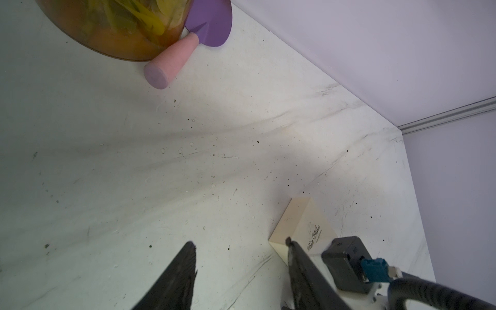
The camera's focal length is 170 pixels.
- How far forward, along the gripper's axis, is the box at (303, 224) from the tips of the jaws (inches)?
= 4.2
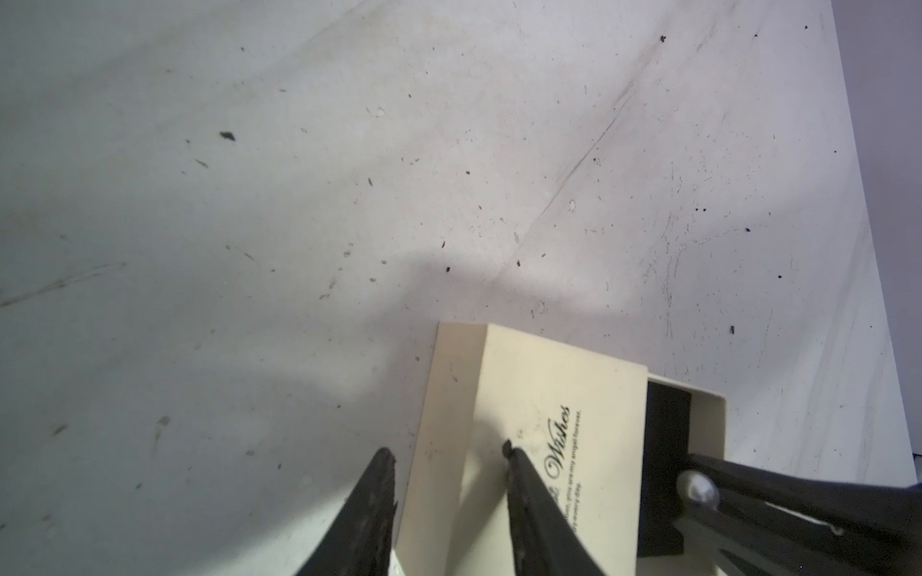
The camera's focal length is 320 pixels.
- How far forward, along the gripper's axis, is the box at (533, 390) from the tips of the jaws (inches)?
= 0.6
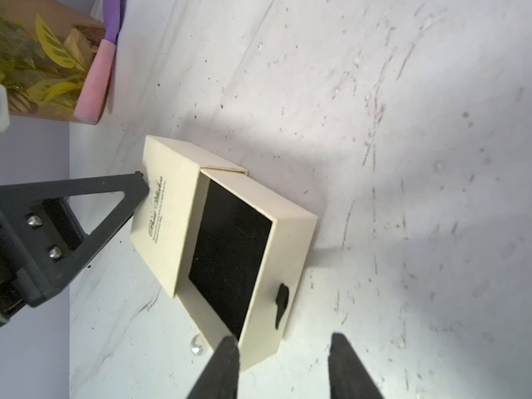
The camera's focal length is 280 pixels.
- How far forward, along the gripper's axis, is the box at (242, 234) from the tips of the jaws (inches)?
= 2.3
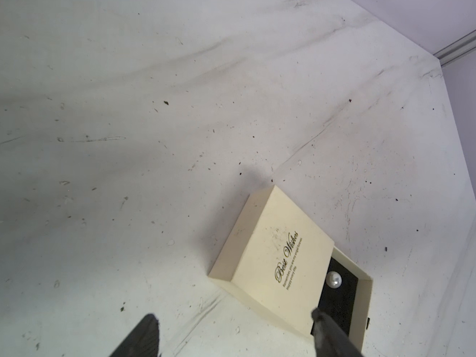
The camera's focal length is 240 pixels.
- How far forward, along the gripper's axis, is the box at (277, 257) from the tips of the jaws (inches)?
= 3.0
